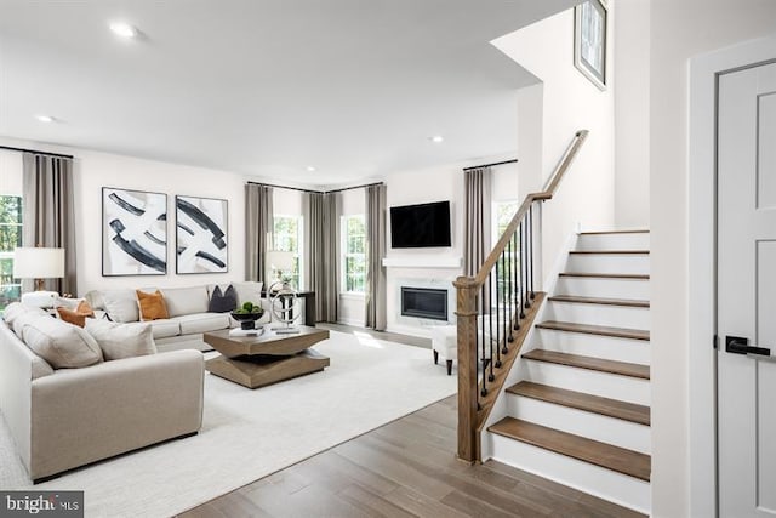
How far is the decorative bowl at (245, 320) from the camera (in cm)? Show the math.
Endpoints: (231, 315), (263, 314)
Physical size ≈ 35.0 cm
Apparent size = √((263 - 231)² + (315 - 314)²) = 32 px
Focal length ≈ 420 px
Depth = focal length · physical size / apparent size = 420 · 35.0 / 32 = 459.4 cm
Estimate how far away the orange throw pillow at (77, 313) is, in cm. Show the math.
Endpoints: (57, 313), (94, 313)
Physical size ≈ 29.9 cm
Apparent size = 94 - 57 = 37 px
Depth = focal length · physical size / apparent size = 420 · 29.9 / 37 = 339.4 cm
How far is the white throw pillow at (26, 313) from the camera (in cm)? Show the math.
Endpoints: (15, 334), (44, 310)
Physical size ≈ 29.5 cm
Apparent size = √((44 - 15)² + (334 - 310)²) = 38 px
Depth = focal length · physical size / apparent size = 420 · 29.5 / 38 = 326.1 cm
